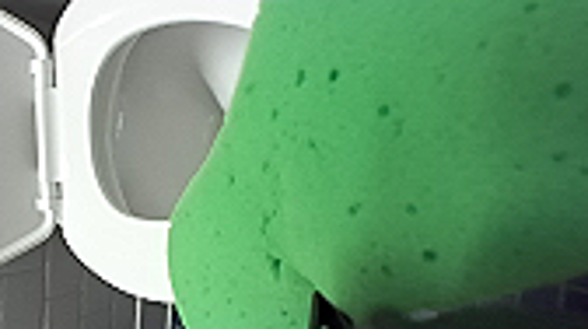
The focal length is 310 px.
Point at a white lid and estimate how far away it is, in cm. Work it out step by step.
Pixel: (26, 222)
Edges: (27, 250), (28, 29)
Span in the image = sqrt((28 - 27)^2 + (250 - 29)^2) = 221 px
Physical span ≈ 28.8 cm
Depth = focal length * physical span / span in the image = 310 * 28.8 / 221 = 40.4 cm
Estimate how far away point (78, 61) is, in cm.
38.2
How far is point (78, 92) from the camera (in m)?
0.388
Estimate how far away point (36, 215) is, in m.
0.406
